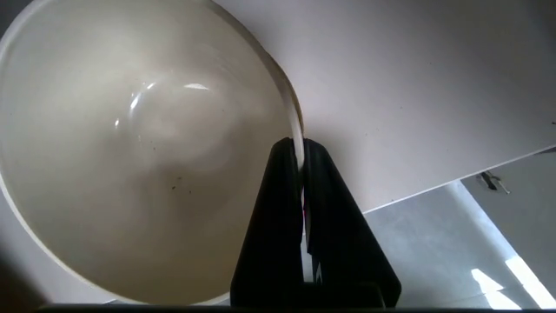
From where this photo was taken, how far away is the point at 71,204?
14.9 centimetres

Please report the distance between the lens and the point at 116,70.
15.6 centimetres

In the actual world, the point at 71,204 is how far from the point at 85,195?
0.8 centimetres

Please report the distance between the lens and the point at 530,286.
47.1 centimetres

What's the distance from my viewpoint to the point at 410,26?
16.6 centimetres

